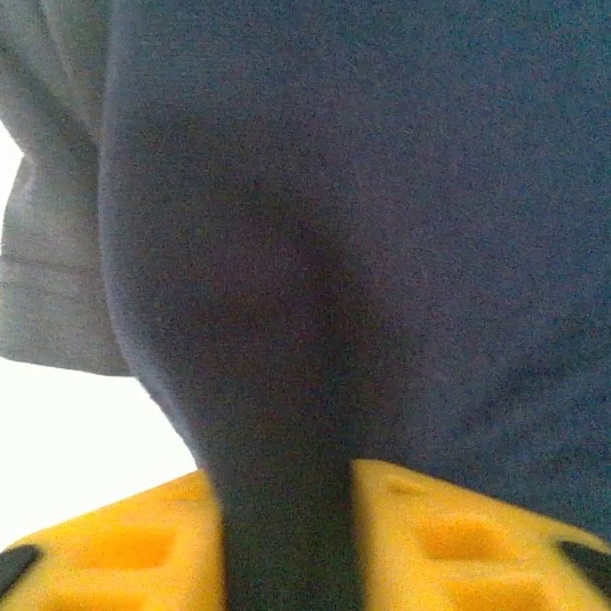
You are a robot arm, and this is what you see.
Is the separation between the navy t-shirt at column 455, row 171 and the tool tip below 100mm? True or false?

True.

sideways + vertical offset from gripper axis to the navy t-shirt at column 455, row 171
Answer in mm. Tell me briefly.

It's 31mm right and 49mm up.

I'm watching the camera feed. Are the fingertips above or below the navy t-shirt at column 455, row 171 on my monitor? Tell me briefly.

In the picture, the fingertips are below the navy t-shirt at column 455, row 171.

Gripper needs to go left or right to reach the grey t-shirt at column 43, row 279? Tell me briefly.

Should be left.

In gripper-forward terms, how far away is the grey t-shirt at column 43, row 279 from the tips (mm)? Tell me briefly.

Still 38mm.

